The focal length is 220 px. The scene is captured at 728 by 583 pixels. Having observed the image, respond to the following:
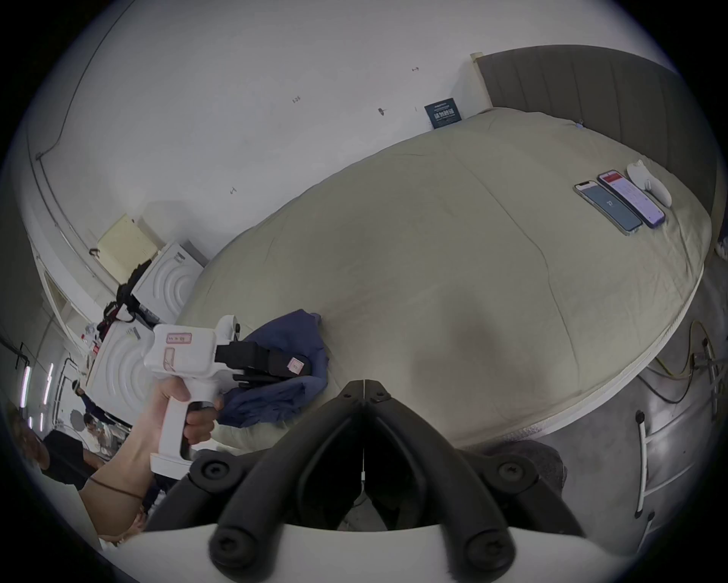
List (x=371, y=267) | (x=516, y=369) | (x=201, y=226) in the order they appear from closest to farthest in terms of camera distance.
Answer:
1. (x=516, y=369)
2. (x=371, y=267)
3. (x=201, y=226)

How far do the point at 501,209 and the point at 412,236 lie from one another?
168 millimetres

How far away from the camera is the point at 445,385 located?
200 mm

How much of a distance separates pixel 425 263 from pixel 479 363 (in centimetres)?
16.9

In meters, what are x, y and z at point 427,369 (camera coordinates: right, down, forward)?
(0.069, 0.085, 0.220)

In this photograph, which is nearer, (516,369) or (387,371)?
(516,369)

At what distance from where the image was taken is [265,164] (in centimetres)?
101.7

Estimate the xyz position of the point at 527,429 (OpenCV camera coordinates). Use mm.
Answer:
(148, 125, 132)

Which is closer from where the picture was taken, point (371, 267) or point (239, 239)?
point (371, 267)

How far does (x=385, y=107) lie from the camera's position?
2.745 feet

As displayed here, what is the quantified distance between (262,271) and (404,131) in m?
1.01

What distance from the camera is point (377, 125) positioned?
908mm

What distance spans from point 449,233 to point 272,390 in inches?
13.51

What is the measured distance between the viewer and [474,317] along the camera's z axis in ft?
0.75

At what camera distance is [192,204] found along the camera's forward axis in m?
1.11

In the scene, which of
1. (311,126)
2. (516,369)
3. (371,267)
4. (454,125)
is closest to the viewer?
(516,369)

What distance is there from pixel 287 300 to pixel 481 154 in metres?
0.60

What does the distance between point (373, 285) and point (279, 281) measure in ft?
0.89

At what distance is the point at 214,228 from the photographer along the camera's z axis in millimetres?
1277

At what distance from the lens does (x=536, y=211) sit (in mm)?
262

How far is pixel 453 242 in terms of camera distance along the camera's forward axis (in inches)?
12.32

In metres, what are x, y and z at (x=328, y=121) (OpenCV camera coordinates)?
(-0.187, -0.884, 0.882)

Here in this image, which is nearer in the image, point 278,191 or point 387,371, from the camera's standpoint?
point 387,371
